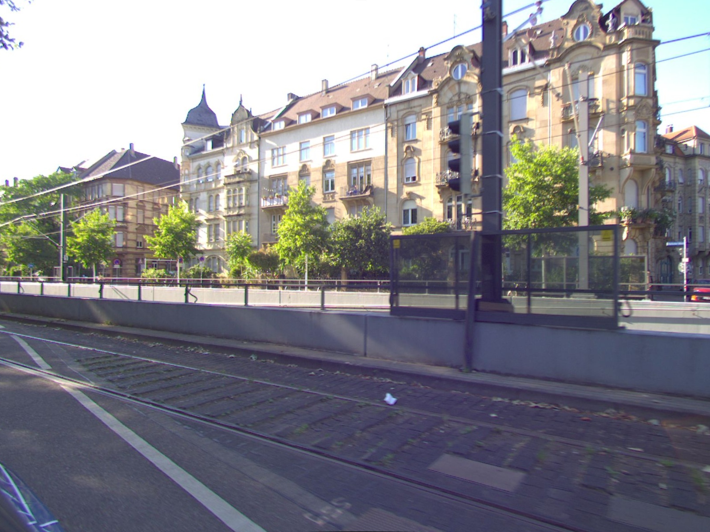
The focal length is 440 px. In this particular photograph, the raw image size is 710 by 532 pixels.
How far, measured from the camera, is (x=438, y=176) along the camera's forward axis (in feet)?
116

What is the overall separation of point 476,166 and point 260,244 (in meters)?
43.7

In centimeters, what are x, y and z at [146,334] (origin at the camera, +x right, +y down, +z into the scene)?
(-466, 148, 1000)

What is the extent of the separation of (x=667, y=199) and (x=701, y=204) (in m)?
16.2

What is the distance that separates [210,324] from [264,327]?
5.33ft

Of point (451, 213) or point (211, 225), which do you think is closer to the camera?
point (451, 213)

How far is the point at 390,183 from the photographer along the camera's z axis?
38218 mm

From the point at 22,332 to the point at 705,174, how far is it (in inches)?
2803

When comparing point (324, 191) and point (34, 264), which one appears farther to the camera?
point (34, 264)

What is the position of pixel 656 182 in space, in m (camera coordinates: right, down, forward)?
(21.28, -5.74, 30.80)

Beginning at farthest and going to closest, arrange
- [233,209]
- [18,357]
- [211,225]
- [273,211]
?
[211,225], [233,209], [273,211], [18,357]

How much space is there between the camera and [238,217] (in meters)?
48.1

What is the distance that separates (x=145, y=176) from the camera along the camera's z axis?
242ft

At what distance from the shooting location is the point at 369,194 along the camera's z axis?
3929 cm

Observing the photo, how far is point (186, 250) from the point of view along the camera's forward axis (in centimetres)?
3981

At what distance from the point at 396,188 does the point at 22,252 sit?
168ft

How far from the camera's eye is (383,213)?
38.7 m

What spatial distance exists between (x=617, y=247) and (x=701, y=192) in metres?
66.4

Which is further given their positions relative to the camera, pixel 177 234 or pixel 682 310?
pixel 177 234

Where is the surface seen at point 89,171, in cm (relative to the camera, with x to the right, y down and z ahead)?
(-4440, -1534, 7506)

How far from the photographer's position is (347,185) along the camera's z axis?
4113 cm

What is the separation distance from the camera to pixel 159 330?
1031 cm

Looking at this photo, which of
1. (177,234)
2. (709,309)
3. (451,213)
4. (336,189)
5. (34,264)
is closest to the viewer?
(709,309)
